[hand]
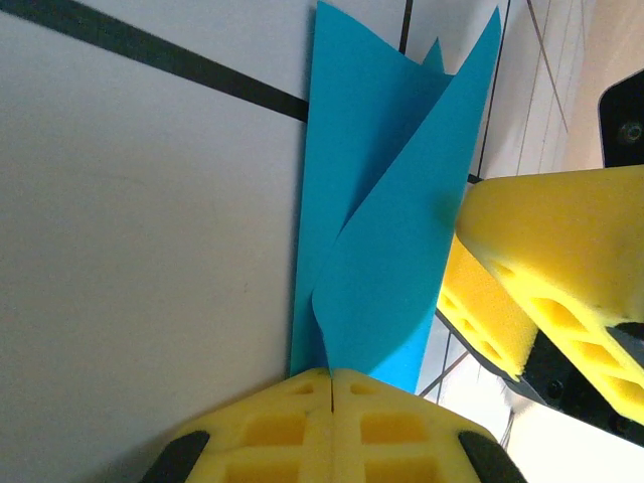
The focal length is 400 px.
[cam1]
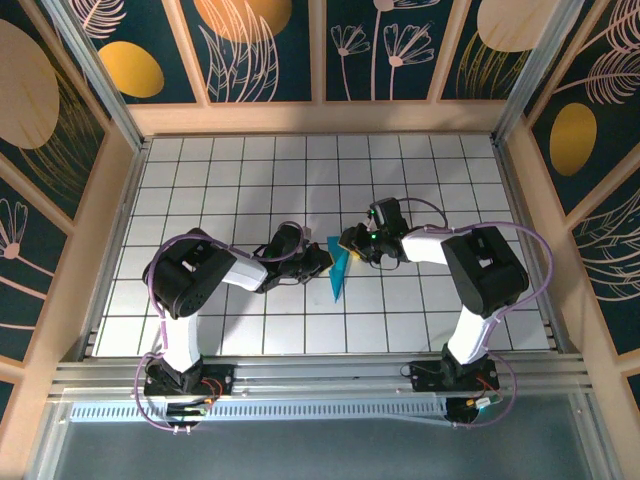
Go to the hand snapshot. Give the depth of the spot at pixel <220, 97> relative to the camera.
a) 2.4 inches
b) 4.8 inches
a)
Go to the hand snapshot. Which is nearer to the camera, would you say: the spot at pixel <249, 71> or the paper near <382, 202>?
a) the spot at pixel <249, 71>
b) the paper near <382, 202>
a)
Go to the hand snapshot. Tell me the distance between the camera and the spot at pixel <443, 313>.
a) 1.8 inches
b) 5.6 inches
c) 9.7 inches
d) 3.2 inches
b)
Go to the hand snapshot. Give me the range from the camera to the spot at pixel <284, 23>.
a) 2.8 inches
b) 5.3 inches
a)
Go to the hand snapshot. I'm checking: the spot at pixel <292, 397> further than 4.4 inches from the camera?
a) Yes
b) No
b)
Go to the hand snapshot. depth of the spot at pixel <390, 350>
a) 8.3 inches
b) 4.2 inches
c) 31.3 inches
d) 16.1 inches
b)
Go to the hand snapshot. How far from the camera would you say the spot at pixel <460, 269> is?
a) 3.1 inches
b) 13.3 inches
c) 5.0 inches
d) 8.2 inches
c)
